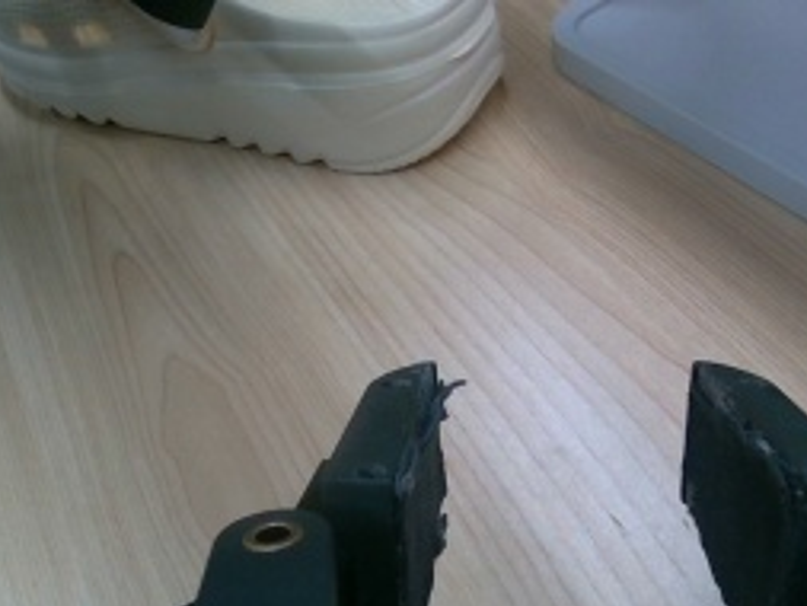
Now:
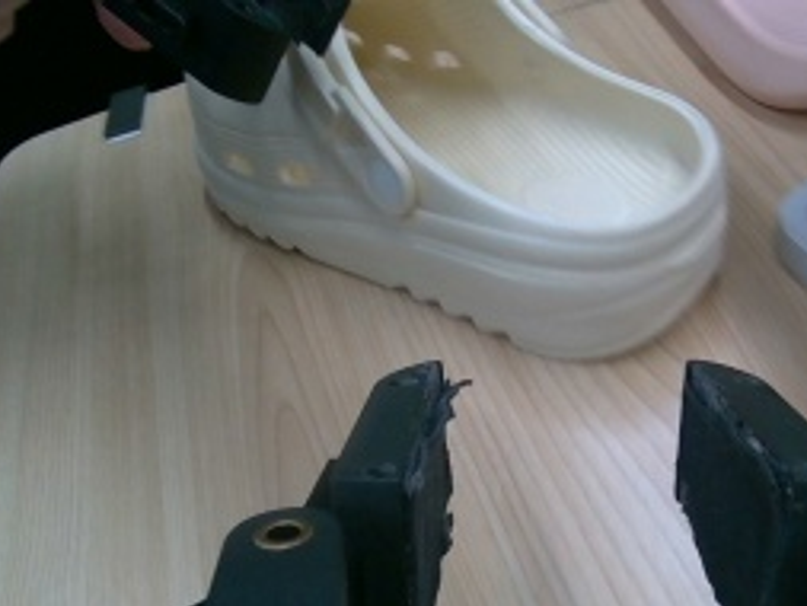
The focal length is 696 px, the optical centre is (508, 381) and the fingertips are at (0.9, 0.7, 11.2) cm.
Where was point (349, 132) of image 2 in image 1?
out of view
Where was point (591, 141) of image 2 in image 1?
out of view
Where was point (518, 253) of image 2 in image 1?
[318, 63]
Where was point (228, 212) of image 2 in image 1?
[30, 96]
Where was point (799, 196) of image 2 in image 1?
[565, 13]
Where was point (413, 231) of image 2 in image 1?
[217, 65]
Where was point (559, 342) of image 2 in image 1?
[370, 154]
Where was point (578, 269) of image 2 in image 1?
[376, 68]
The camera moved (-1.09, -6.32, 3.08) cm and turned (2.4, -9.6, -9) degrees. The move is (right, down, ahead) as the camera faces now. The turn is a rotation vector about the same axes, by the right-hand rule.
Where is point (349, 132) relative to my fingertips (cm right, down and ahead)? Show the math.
In image 1: out of view, so can't triangulate
Depth by eye ≈ 22.3 cm
Right of the camera = (x - centre x) × depth / focal length = (349 - 508) × 22.3 / 696 = -5.1 cm
Down from the camera = (y - centre y) × depth / focal length = (132 - 381) × 22.3 / 696 = -8.0 cm
Offset = (right, down, depth) - fingertips = (-5.1, -8.0, 22.3) - (0.9, 0.7, 11.2) = (-6.0, -8.7, 11.1) cm
Between the fingers? no
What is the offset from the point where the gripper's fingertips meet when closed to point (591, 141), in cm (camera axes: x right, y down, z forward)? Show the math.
In image 1: out of view, so can't triangulate
Depth by eye ≈ 24.7 cm
Right of the camera = (x - centre x) × depth / focal length = (591 - 508) × 24.7 / 696 = 2.9 cm
Down from the camera = (y - centre y) × depth / focal length = (141 - 381) × 24.7 / 696 = -8.5 cm
Offset = (right, down, depth) - fingertips = (2.9, -8.5, 24.7) - (0.9, 0.7, 11.2) = (2.0, -9.2, 13.5) cm
Between the fingers? no
